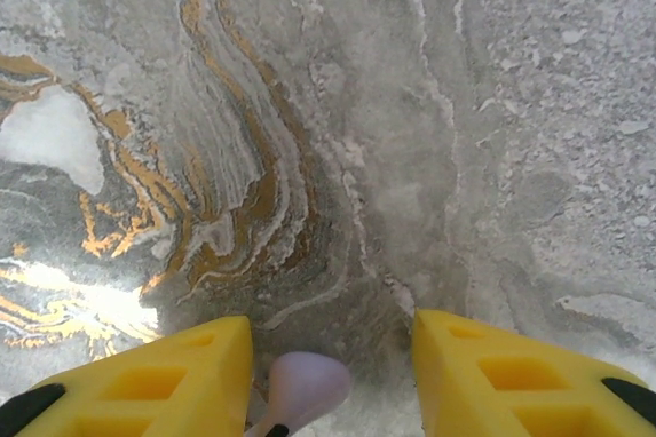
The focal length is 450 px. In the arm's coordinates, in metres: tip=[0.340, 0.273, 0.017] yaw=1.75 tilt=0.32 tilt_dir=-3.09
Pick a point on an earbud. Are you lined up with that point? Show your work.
Earbud: pixel (302, 388)
Going straight down, the gripper lands at: (331, 331)
Offset right in the picture: about -0.007 m
Offset up in the picture: about -0.009 m
Picture right, in the arm's axes = (cos(yaw), sin(yaw)) = (cos(1.75), sin(1.75)) = (-0.178, 0.984)
Picture up, in the arm's axes = (-sin(yaw), cos(yaw)) = (-0.984, -0.178)
Move = offset right * picture right + offset up * picture up = -0.007 * (-0.178, 0.984) + (-0.009) * (-0.984, -0.178) = (0.010, -0.005) m
Target = tip + move = (0.340, 0.273) + (0.010, -0.005) = (0.350, 0.268) m
Length of the move = sqrt(0.010^2 + (-0.005)^2) = 0.011 m
Lined up (within 0.02 m)? 0.011 < 0.02, so yes
